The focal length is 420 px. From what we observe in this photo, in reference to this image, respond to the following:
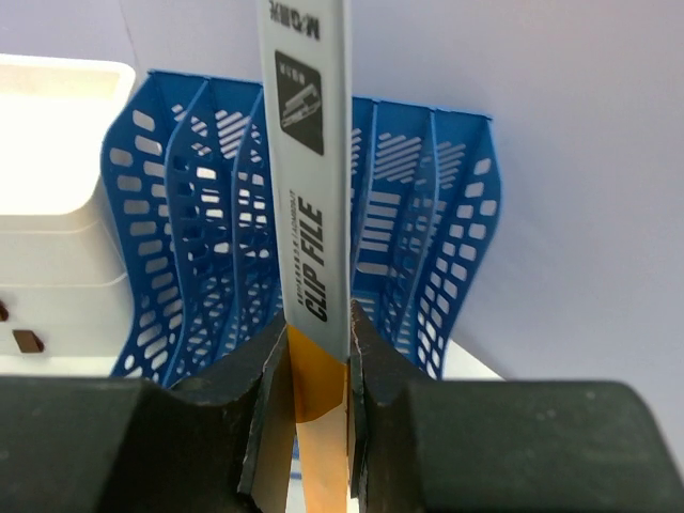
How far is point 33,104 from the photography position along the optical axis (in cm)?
43.9

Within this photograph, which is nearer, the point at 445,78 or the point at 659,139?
the point at 659,139

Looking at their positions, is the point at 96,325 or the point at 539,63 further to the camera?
the point at 96,325

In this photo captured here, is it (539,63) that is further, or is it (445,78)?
(445,78)

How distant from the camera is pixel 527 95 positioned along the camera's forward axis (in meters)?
0.345

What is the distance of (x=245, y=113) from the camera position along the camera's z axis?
1.314ft

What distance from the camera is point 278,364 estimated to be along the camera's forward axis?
3.51 inches

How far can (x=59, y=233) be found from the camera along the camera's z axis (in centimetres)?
35.1

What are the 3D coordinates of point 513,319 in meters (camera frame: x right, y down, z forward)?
(0.202, 0.066, 0.492)

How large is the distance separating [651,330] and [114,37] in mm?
864

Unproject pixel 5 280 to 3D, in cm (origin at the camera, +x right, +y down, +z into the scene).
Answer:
(-32.0, 1.7, 39.4)

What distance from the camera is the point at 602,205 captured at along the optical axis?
1.155 feet

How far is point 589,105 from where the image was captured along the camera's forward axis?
12.51 inches

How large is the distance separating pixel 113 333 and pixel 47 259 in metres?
0.137

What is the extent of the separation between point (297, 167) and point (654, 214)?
35.6 cm

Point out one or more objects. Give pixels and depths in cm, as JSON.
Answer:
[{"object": "file", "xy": [311, 214], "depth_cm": 8.5}, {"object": "drawer box", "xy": [53, 192], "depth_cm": 35.7}]

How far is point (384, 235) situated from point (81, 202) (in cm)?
32.1

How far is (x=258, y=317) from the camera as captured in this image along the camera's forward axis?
0.489 meters
